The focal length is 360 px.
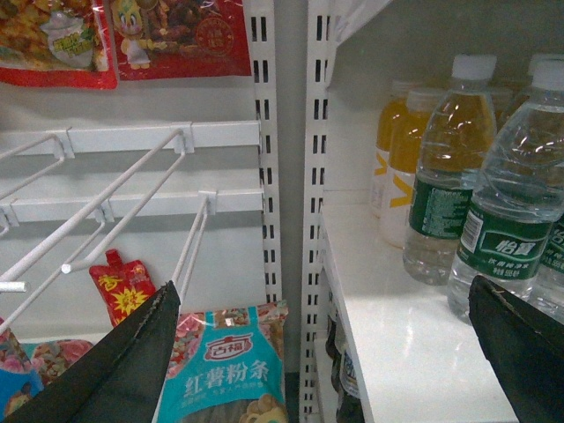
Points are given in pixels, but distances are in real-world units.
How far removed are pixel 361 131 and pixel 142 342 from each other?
463mm

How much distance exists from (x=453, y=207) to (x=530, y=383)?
273 millimetres

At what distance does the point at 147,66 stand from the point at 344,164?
283 millimetres

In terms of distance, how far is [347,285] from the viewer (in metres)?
0.391

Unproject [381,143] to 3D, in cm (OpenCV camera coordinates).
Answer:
(11.3, -9.6, 45.3)

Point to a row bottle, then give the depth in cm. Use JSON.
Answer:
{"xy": [515, 193], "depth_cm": 26.2}

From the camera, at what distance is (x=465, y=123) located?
1.000ft

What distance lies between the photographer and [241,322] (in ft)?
1.991

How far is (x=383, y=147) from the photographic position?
17.50 inches

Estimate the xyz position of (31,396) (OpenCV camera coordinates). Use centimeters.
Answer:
(-27.7, 18.9, 37.7)

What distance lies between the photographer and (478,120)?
0.302 metres

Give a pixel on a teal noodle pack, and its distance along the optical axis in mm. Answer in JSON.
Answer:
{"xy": [231, 369], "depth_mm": 518}

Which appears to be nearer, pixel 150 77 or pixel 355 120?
pixel 150 77

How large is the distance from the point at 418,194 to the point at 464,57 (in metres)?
0.125

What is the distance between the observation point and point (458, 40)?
441mm

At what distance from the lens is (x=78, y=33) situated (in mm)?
375

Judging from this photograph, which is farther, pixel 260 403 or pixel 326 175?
pixel 326 175

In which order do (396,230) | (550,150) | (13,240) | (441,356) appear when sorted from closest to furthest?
1. (550,150)
2. (441,356)
3. (396,230)
4. (13,240)

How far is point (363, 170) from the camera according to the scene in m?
0.527
